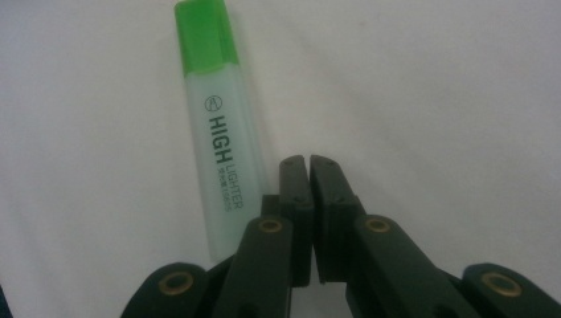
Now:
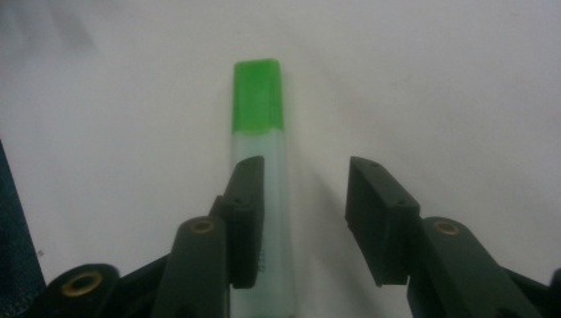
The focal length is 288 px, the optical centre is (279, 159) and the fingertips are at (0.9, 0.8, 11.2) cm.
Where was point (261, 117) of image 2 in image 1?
[212, 54]
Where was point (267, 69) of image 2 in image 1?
[211, 5]
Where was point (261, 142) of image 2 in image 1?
[216, 80]
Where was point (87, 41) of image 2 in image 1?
out of view
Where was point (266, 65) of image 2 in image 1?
[209, 1]
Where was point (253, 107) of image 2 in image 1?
[204, 45]
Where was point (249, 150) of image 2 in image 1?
[205, 92]
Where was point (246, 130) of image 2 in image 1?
[198, 70]
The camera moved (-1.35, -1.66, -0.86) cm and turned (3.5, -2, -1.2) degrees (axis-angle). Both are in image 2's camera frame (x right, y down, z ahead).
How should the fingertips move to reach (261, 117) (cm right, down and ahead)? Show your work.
In image 1: (212, 54)
Lens distortion: small
With the camera's turn undone = (212, 54) rotated by (-3.5, 2, 1.2) degrees = (226, 73)
Disparity in y = 73 − 117 = -44 px
Pixels from centre = 73 − 159 = -86 px
Depth = (focal length × move down − pixels from centre × move ahead) / disparity = (288 × (-1.66) − (-86) × (-0.86)) / (-44) = (-478.08 − 73.96) / (-44) = -552.04 / (-44) = 12.5 cm
Right of the camera = (x − centre x) × depth / focal length = (261 − 279) × 12.5 / 288 = -0.8 cm
Down from the camera = (y − centre y) × depth / focal length = (117 − 159) × 12.5 / 288 = -1.8 cm
From the fingertips = (right, down, depth) − fingertips = (-0.8, -1.8, 12.5) − (0.9, 0.8, 11.2) = (-1.7, -2.6, 1.3) cm
Between the fingers? no
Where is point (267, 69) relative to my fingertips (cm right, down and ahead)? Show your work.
In image 1: (211, 5)
Lens distortion: small
With the camera's turn undone = (211, 5) rotated by (-3.5, 2, 1.2) degrees = (226, 27)
Disparity in y = 27 − 69 = -42 px
Pixels from centre = 27 − 159 = -132 px
Depth = (focal length × move down − pixels from centre × move ahead) / disparity = (288 × (-1.66) − (-132) × (-0.86)) / (-42) = (-478.08 − 113.52) / (-42) = -591.6 / (-42) = 14.1 cm
Right of the camera = (x − centre x) × depth / focal length = (267 − 279) × 14.1 / 288 = -0.6 cm
Down from the camera = (y − centre y) × depth / focal length = (69 − 159) × 14.1 / 288 = -4.4 cm
From the fingertips = (right, down, depth) − fingertips = (-0.6, -4.4, 14.1) − (0.9, 0.8, 11.2) = (-1.5, -5.2, 2.9) cm
Between the fingers? no
